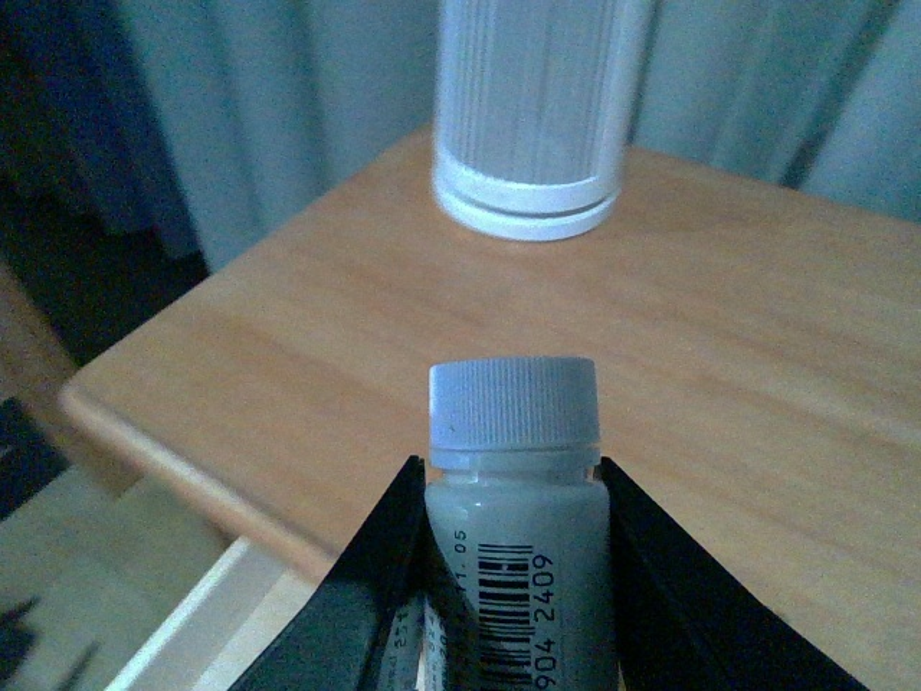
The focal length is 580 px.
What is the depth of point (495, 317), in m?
0.310
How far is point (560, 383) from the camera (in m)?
0.084
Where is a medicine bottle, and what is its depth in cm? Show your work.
Pixel: (520, 601)
Endpoints: (430, 524), (608, 524)
Size in pixels = 608 - 430 = 178 px
Physical size ≈ 2.5 cm
Depth = focal length * physical size / size in pixels = 580 * 2.5 / 178 = 8.1 cm
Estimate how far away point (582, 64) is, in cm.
30.0
